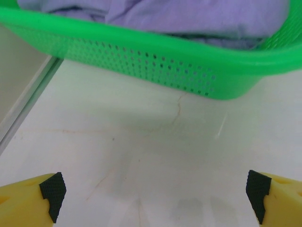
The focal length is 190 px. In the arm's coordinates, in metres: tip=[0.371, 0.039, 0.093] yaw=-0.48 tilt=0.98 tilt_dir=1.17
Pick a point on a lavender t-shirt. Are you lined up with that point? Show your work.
Lavender t-shirt: pixel (189, 16)
Spot straight below the gripper: (165, 198)
Error right in the picture ~ 0.031 m
Error up in the picture ~ 0.132 m
Picture right, in the arm's axes = (cos(yaw), sin(yaw)) = (cos(-0.48), sin(-0.48)) = (0.887, -0.462)
Picture up, in the arm's axes = (-sin(yaw), cos(yaw)) = (0.462, 0.887)
Move = error right * picture right + error up * picture up = 0.031 * (0.887, -0.462) + 0.132 * (0.462, 0.887) = (0.088, 0.103) m
Target = tip + move = (0.371, 0.039) + (0.088, 0.103) = (0.459, 0.142) m
Length of the move = sqrt(0.088**2 + 0.103**2) = 0.135 m
Lined up (within 0.02 m)? 0.135 >= 0.02, so no
